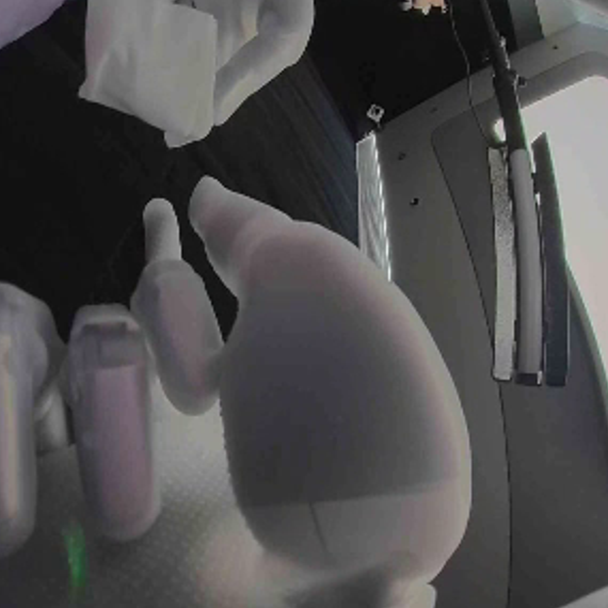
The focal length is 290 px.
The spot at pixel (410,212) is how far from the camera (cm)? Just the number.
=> 213.4
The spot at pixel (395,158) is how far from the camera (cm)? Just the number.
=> 245.0
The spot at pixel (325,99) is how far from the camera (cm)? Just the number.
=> 221.5
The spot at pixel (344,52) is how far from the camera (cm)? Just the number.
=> 223.0
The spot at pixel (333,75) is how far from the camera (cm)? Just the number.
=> 237.8
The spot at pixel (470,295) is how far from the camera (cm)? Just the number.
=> 164.1
